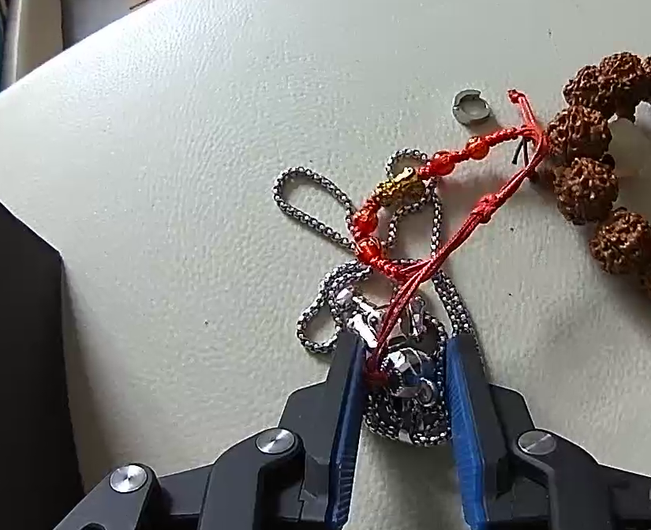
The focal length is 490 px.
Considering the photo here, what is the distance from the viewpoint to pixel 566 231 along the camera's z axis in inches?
5.15

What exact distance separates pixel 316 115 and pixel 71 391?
0.122 m

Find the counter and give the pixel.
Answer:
(210, 118)

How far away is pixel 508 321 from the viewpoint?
0.125m

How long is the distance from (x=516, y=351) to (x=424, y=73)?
101 millimetres

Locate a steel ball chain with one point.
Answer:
(320,220)

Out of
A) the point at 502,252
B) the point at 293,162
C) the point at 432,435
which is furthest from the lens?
the point at 293,162

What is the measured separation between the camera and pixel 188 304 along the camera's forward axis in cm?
14.2

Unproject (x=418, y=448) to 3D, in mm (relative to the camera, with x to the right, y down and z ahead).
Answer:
(22, 47, 117)

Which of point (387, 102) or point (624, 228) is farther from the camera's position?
point (387, 102)

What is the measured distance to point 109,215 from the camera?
0.158m

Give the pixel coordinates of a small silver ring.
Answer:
(470,107)

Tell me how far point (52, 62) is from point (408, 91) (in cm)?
17.6

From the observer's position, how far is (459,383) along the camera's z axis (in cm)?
9.7

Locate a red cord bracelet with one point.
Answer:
(439, 189)

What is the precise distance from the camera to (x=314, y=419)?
0.296 ft

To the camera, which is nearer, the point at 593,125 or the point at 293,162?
the point at 593,125

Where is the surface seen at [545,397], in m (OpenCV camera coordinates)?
(0.057, 0.036, 0.115)

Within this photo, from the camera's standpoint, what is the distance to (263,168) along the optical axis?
0.155 metres

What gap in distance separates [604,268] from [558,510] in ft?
0.288

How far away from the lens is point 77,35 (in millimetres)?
908
